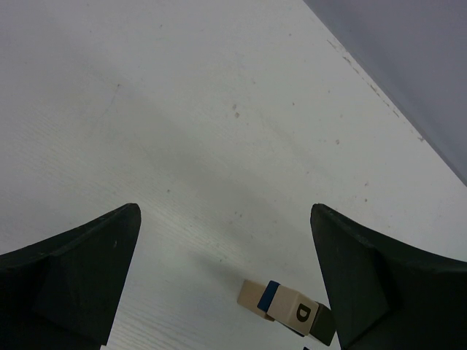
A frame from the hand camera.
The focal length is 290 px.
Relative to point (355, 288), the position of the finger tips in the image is higher.
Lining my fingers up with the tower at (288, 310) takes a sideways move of 2.3in right.
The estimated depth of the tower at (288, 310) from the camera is 10.9in.
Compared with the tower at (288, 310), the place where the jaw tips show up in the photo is higher.
